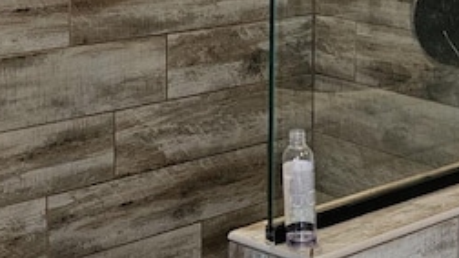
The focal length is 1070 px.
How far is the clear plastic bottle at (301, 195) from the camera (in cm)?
124.3
